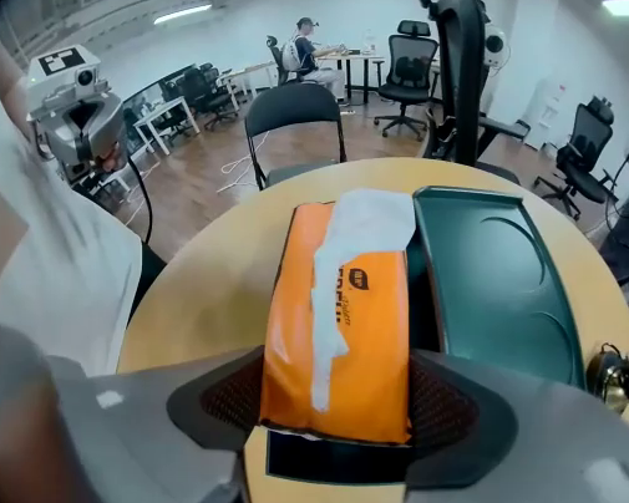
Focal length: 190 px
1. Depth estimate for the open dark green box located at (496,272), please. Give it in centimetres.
around 12 cm
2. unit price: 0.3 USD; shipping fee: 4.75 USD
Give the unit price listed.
The unit price is 0.3 USD.
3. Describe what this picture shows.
A gripper holds an orange and white soft package over a round wooden table beside a dark green tray-like object, in an office with black chairs and a person seated at a desk in the background.
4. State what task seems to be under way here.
The gripper seems to be picking up or moving an orange package at the table.
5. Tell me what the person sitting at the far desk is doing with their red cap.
The cap is dark, not red.
